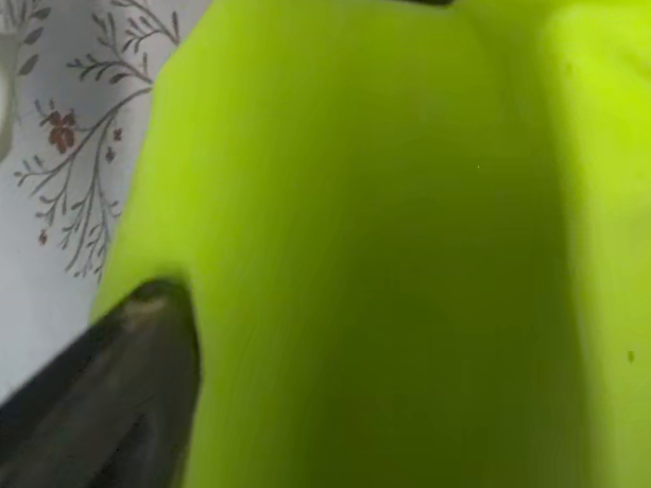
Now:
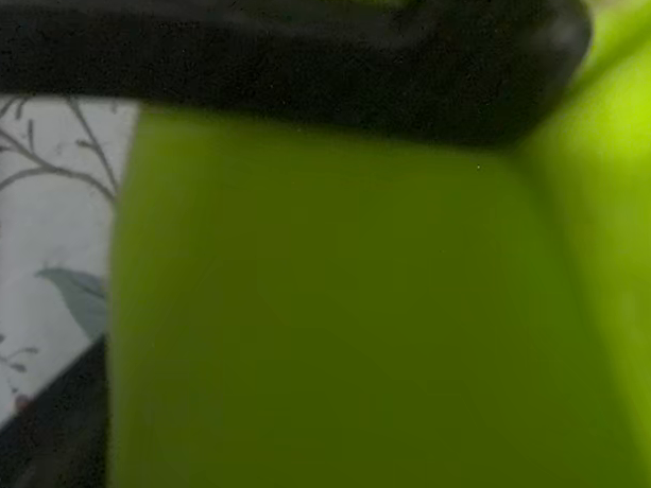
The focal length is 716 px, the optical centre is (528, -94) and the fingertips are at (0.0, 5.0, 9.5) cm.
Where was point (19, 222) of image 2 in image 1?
[136, 128]
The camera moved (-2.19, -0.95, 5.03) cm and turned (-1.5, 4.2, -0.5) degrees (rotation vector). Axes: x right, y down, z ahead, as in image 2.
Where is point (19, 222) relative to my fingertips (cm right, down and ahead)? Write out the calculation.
Same point in image 1: (136, 128)
Lens distortion: small
Corrected for the turn = (136, 128) rotated by (1.5, -4.2, 0.5) degrees = (66, 113)
Shift in y = 113 - 222 = -109 px
Pixels from centre = 113 - (-94) = 207 px
Depth = (focal length × move down - pixels from centre × move ahead) / shift = (716 × (-0.95) - 207 × 5.03) / (-109) = (-680.2 - 1041.21) / (-109) = -1721.41 / (-109) = 15.8 cm
Right of the camera ≈ -11.3 cm
Down from the camera ≈ 6.5 cm
From the fingertips = (right, down, depth) - fingertips = (-11.3, 6.5, 15.8) - (0.0, 5.0, 9.5) = (-11.3, 1.5, 6.3) cm
If I closed now, would that point be between the fingertips? no
